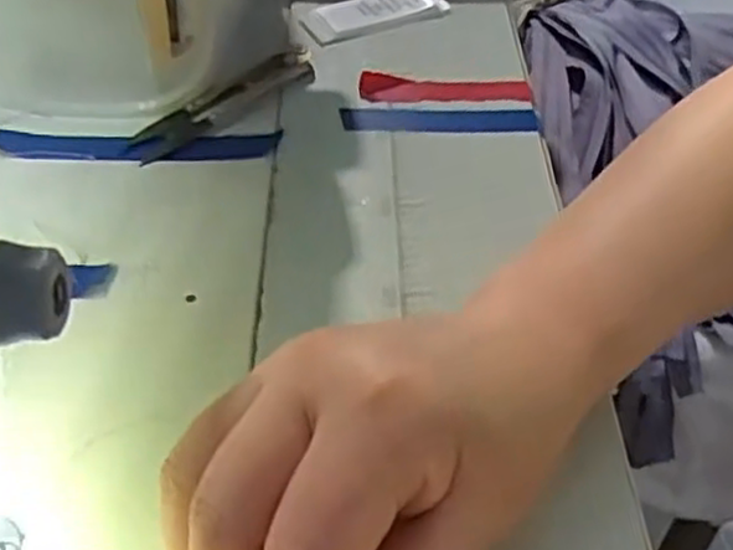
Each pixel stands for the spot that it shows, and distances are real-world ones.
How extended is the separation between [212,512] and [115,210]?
0.602ft

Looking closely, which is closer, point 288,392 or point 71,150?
point 288,392

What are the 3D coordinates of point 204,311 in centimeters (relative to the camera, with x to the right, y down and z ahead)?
(-5.9, 1.3, 31.7)

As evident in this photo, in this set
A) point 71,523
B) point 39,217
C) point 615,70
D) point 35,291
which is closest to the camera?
point 35,291

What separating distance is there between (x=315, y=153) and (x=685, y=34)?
570 mm

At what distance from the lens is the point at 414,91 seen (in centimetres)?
41.3

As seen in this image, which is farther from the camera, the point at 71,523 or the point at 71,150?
the point at 71,150

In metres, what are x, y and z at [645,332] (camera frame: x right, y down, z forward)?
(0.086, 0.017, 0.265)

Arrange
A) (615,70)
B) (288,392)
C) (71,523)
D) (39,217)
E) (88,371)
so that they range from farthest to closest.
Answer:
(615,70) > (39,217) > (88,371) > (71,523) > (288,392)

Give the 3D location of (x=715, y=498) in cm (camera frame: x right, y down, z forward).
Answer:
(28.2, 18.1, 69.8)

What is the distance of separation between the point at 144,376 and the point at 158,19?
15.8 cm

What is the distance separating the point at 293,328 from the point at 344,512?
125mm

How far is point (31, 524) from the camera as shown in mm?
255

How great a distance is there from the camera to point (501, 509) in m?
0.216

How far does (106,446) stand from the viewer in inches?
10.75

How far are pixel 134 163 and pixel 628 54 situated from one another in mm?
525

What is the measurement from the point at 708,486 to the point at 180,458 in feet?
1.898

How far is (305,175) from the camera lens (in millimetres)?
370

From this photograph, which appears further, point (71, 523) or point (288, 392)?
point (71, 523)

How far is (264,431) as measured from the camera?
0.208 meters

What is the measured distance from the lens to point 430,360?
20.9 cm

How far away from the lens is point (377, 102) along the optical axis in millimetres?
407

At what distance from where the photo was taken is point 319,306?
31.8 centimetres
